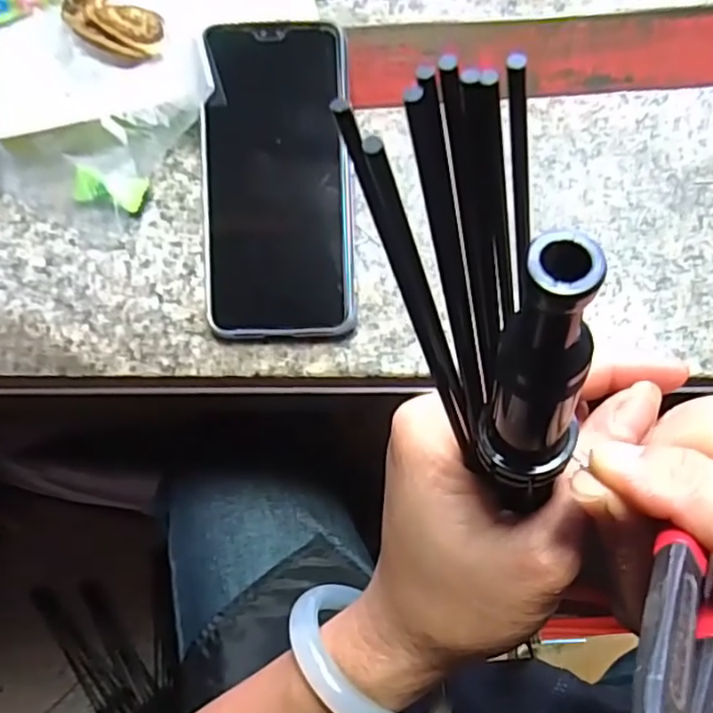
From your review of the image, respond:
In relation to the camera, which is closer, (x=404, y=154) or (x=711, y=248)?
(x=711, y=248)

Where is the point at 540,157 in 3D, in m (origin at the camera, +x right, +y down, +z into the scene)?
(0.105, -0.105, 0.367)

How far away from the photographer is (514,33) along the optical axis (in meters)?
0.369

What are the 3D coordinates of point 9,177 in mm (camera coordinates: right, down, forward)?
(-177, -87, 419)

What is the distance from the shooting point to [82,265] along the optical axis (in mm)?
397

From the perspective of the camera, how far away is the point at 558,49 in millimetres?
367

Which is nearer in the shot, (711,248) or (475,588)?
(475,588)

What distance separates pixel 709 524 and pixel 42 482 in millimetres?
773

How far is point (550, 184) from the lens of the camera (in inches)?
14.20

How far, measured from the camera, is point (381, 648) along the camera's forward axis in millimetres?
188

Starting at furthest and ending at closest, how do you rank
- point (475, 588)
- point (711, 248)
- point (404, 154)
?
point (404, 154), point (711, 248), point (475, 588)

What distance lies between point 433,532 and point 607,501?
0.049m

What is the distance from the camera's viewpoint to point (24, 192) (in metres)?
0.417

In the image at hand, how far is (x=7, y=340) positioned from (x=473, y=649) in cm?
31.5

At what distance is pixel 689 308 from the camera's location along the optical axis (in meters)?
0.320

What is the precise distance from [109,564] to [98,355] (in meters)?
0.889

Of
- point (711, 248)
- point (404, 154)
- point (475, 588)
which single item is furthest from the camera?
point (404, 154)

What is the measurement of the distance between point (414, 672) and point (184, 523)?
0.317 m

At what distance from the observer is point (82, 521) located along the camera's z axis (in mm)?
1163

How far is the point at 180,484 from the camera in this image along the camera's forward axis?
1.593ft

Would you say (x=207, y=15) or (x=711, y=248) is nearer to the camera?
(x=711, y=248)

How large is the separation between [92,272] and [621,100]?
0.995 ft

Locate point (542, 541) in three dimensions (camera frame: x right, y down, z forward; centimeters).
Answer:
(4.9, 4.9, 15.7)
